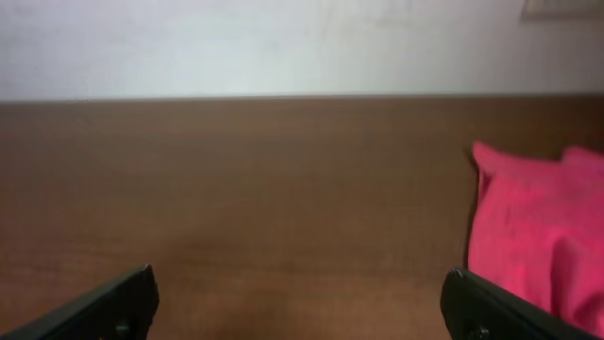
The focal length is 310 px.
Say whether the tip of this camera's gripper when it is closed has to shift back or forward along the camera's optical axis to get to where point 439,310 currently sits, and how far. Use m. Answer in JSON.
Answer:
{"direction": "forward", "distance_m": 0.156}

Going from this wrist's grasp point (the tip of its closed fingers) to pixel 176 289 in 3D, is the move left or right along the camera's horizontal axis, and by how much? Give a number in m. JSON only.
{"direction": "left", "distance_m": 0.111}

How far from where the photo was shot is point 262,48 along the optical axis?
56.5cm

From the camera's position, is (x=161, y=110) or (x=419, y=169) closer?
(x=419, y=169)

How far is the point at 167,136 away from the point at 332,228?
0.329m

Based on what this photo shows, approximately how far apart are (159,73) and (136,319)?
2.024 feet

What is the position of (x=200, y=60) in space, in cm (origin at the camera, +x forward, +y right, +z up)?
(58.6, -18.9, 20.7)

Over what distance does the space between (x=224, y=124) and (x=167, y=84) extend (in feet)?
0.617

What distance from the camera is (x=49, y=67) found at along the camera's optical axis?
0.610 meters

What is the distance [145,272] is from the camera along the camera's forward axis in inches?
3.50

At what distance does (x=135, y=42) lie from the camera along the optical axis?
57.3 centimetres

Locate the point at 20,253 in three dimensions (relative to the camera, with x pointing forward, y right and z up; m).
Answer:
(0.318, -0.292, -0.089)

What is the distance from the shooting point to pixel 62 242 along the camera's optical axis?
12.91 inches

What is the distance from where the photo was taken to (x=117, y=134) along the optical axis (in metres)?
0.516

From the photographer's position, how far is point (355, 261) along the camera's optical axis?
0.292 metres

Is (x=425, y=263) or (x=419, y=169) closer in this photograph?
(x=425, y=263)

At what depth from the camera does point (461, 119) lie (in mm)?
510

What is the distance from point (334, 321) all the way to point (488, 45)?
1.777 feet

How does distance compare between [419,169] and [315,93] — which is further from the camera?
[315,93]

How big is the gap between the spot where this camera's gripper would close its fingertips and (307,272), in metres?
0.200

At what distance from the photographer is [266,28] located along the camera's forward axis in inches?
21.41

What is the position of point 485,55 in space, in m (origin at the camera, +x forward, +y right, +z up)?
(0.546, 0.335, 0.204)

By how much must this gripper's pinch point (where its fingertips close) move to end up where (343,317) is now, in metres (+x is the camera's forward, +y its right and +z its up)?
(0.154, 0.036, -0.087)

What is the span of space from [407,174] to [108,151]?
0.445m

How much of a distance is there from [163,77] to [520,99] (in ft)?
2.245

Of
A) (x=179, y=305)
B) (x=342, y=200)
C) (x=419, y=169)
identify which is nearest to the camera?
(x=179, y=305)

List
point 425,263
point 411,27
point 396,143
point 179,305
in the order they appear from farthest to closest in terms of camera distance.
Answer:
point 411,27 > point 396,143 > point 425,263 > point 179,305
